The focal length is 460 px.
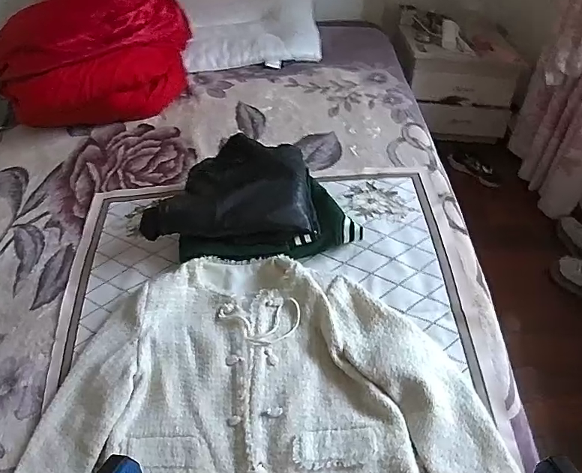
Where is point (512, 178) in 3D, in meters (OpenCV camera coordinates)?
(0.919, -0.280, 1.780)

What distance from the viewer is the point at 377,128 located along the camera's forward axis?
1.277 m

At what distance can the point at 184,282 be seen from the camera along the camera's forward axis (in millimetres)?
899

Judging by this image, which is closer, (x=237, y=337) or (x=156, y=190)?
(x=237, y=337)

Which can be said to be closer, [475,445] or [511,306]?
[475,445]

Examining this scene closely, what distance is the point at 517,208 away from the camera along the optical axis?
65.24 inches

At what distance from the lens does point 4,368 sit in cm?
80.4

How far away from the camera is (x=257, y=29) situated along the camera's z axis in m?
1.569

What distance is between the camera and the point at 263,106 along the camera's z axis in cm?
137.6

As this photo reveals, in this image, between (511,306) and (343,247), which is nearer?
(343,247)

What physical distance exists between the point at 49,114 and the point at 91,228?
0.504 metres

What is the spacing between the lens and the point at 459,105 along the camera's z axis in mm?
1793

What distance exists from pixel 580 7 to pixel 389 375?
1293mm

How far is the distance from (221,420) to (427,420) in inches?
13.40

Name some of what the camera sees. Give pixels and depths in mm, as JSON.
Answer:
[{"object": "nightstand", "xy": [461, 76], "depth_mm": 1691}, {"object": "green garment", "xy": [334, 233], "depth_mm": 949}]

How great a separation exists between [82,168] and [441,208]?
981mm

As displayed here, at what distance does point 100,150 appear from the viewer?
4.189 ft

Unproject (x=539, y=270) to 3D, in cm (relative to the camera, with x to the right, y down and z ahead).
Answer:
(86.8, 9.0, 144.9)
